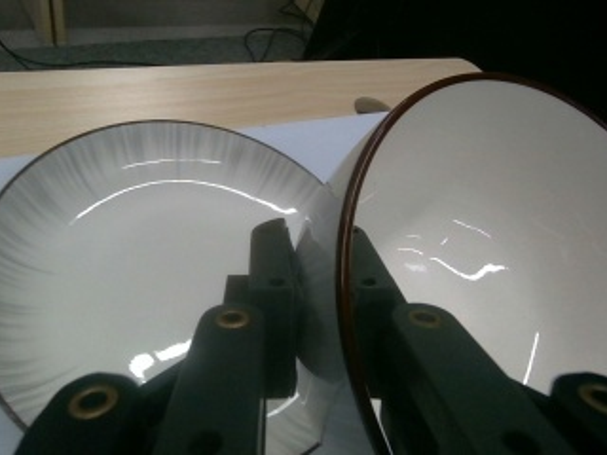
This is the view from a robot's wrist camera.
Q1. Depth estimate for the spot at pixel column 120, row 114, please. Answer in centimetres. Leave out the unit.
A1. 28.8

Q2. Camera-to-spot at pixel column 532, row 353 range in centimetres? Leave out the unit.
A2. 14.7

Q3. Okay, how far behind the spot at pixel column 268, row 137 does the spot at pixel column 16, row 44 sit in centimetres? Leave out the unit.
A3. 89.7

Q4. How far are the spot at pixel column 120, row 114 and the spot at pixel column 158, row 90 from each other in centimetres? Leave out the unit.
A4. 4.3

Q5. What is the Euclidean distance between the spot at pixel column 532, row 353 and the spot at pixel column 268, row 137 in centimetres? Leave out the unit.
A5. 20.8

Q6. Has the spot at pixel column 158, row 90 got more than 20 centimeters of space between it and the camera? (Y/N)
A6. Y.

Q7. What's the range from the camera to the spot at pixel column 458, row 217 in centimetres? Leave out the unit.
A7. 14.7

